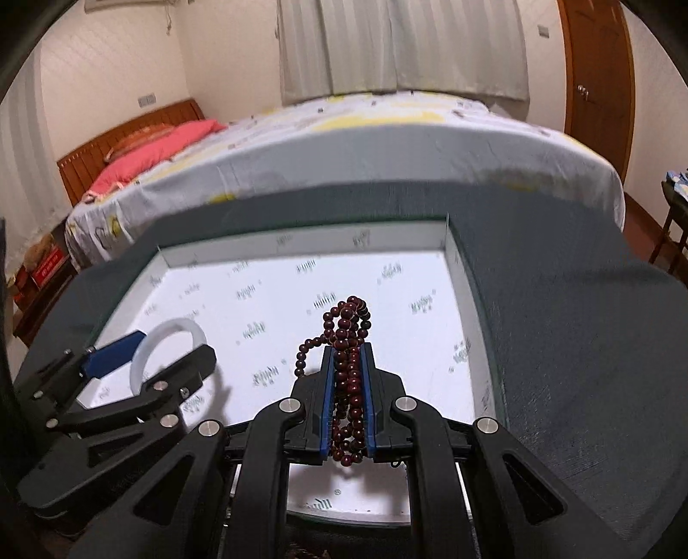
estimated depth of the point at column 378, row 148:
39.2 cm
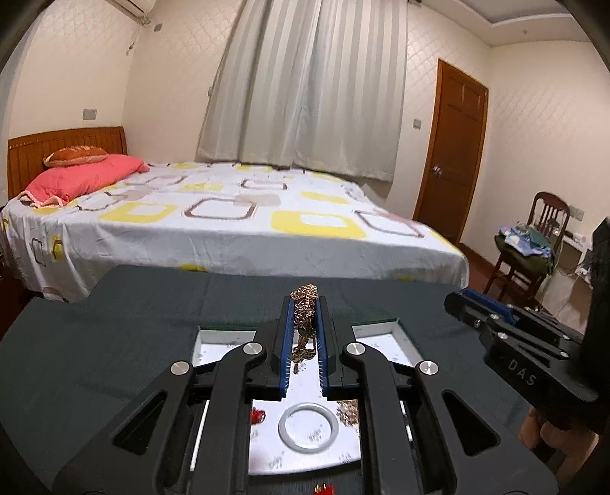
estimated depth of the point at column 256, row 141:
166.3 cm
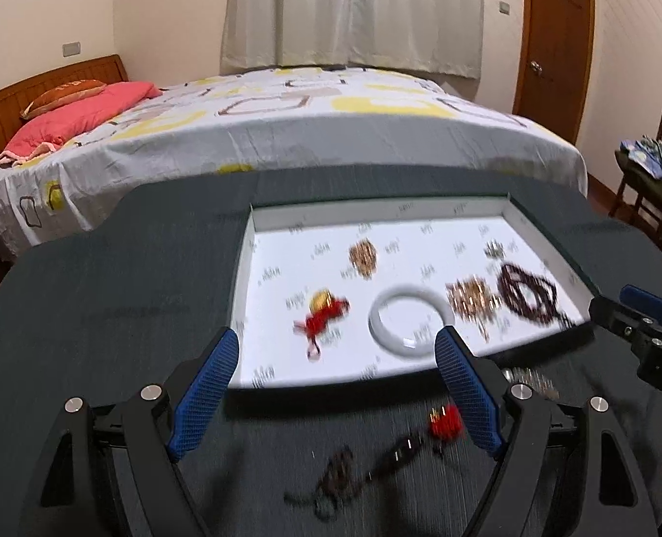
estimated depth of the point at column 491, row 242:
31.1 cm
